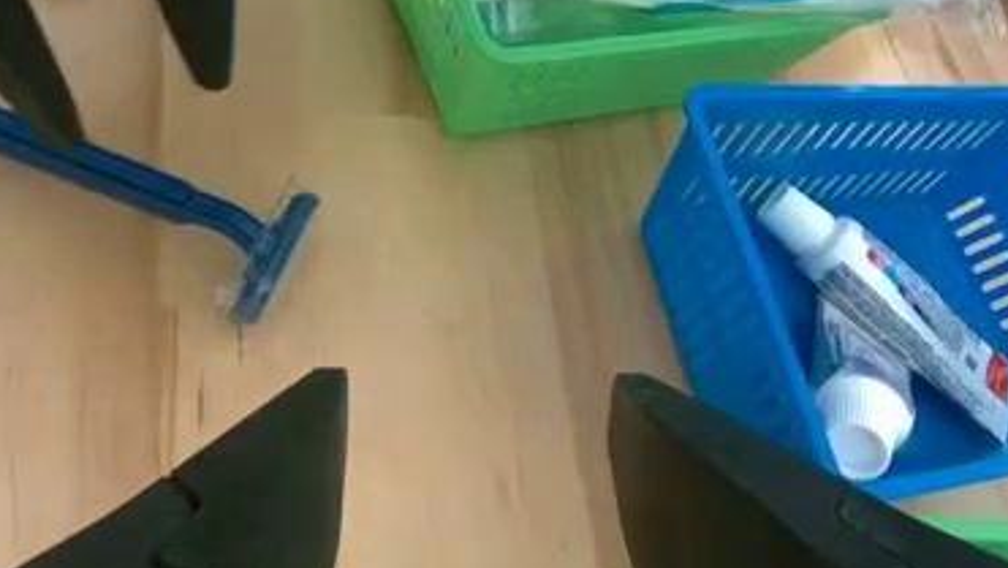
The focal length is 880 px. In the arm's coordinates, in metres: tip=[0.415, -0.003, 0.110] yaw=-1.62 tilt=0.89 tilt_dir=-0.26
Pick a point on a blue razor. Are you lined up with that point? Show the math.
Blue razor: pixel (99, 178)
Spot straight below the gripper: (331, 561)
Error right in the image ≈ -0.067 m
Error up in the image ≈ 0.089 m
Image right, in the arm's axes = (cos(yaw), sin(yaw)) = (cos(-1.62), sin(-1.62)) = (-0.049, -0.999)
Image up, in the arm's axes = (-sin(yaw), cos(yaw)) = (0.999, -0.049)
Move = error right × image right + error up × image up = -0.067 × (-0.049, -0.999) + 0.089 × (0.999, -0.049) = (0.092, 0.063) m
Goal = tip + move = (0.415, -0.003) + (0.092, 0.063) = (0.507, 0.060) m
Length of the move = √(0.092² + 0.063²) = 0.112 m
Lined up (within 0.02 m)? 0.112 ≥ 0.02, so no
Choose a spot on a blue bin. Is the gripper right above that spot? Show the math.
Blue bin: pixel (993, 275)
Spot straight below the gripper: (331, 561)
Error right in the image ≈ 0.224 m
Error up in the image ≈ 0.101 m
Image right, in the arm's axes = (cos(yaw), sin(yaw)) = (cos(-1.62), sin(-1.62)) = (-0.049, -0.999)
Image up, in the arm's axes = (-sin(yaw), cos(yaw)) = (0.999, -0.049)
Move = error right × image right + error up × image up = 0.224 × (-0.049, -0.999) + 0.101 × (0.999, -0.049) = (0.090, -0.229) m
Goal = tip + move = (0.415, -0.003) + (0.090, -0.229) = (0.505, -0.232) m
Length of the move = √(0.090² + (-0.229)²) = 0.246 m
Lined up (within 0.02 m)? 0.246 ≥ 0.02, so no
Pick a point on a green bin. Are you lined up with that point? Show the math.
Green bin: pixel (490, 72)
Spot straight below the gripper: (331, 561)
Error right in the image ≈ 0.028 m
Error up in the image ≈ 0.118 m
Image right, in the arm's axes = (cos(yaw), sin(yaw)) = (cos(-1.62), sin(-1.62)) = (-0.049, -0.999)
Image up, in the arm's axes = (-sin(yaw), cos(yaw)) = (0.999, -0.049)
Move = error right × image right + error up × image up = 0.028 × (-0.049, -0.999) + 0.118 × (0.999, -0.049) = (0.117, -0.034) m
Goal = tip + move = (0.415, -0.003) + (0.117, -0.034) = (0.532, -0.037) m
Length of the move = √(0.117² + (-0.034)²) = 0.122 m
Lined up (within 0.02 m)? 0.122 ≥ 0.02, so no
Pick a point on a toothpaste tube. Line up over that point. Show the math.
Toothpaste tube: pixel (884, 332)
Spot straight below the gripper: (331, 561)
Error right in the image ≈ 0.171 m
Error up in the image ≈ 0.074 m
Image right, in the arm's axes = (cos(yaw), sin(yaw)) = (cos(-1.62), sin(-1.62)) = (-0.049, -0.999)
Image up, in the arm's axes = (-sin(yaw), cos(yaw)) = (0.999, -0.049)
Move = error right × image right + error up × image up = 0.171 × (-0.049, -0.999) + 0.074 × (0.999, -0.049) = (0.066, -0.174) m
Goal = tip + move = (0.415, -0.003) + (0.066, -0.174) = (0.481, -0.177) m
Length of the move = √(0.066² + (-0.174)²) = 0.186 m
Already lined up (within 0.02 m)? 0.186 ≥ 0.02, so no
